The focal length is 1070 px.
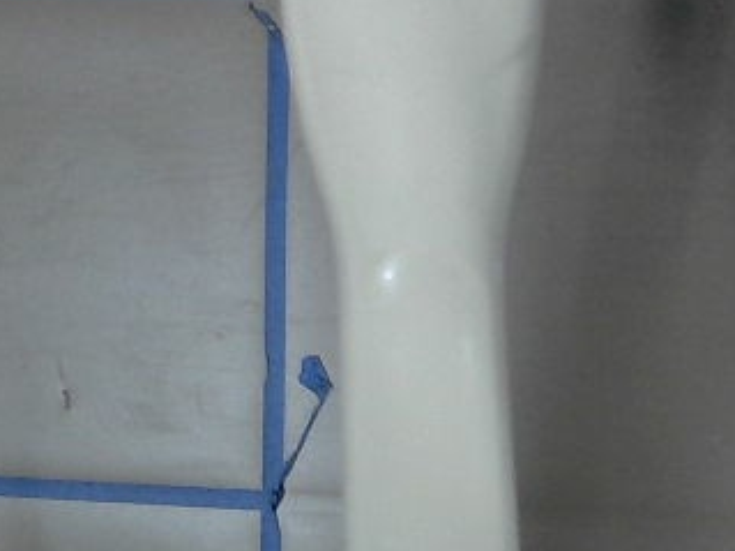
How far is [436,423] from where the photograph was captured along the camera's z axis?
0.144 m

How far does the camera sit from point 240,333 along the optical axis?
0.507 m

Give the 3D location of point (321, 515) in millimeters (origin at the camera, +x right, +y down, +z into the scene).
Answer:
(-22, 115, 509)

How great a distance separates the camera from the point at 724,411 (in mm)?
486

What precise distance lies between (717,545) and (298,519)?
0.196 m

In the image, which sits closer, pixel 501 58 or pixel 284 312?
pixel 501 58

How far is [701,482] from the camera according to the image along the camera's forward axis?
489mm

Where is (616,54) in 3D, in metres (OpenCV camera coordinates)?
(0.111, -0.098, 0.481)

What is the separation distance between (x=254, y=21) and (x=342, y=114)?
361 mm

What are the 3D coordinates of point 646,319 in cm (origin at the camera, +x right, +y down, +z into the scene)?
(12.7, 2.0, 48.7)

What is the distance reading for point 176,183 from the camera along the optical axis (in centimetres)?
50.5

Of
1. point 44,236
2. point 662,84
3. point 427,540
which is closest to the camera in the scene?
point 427,540

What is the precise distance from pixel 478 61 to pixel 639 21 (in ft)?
1.169

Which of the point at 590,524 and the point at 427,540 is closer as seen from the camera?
the point at 427,540

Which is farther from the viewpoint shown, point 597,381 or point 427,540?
point 597,381

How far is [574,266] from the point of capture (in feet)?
1.604

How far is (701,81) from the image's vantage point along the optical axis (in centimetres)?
47.8

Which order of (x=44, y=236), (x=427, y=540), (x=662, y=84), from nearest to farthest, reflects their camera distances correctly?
(x=427, y=540)
(x=662, y=84)
(x=44, y=236)

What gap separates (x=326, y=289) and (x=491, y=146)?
35.5 cm

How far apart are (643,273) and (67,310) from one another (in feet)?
0.893

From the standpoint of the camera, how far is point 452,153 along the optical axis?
147mm

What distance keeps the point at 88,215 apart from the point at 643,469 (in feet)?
0.941

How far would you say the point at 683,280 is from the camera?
0.484 metres
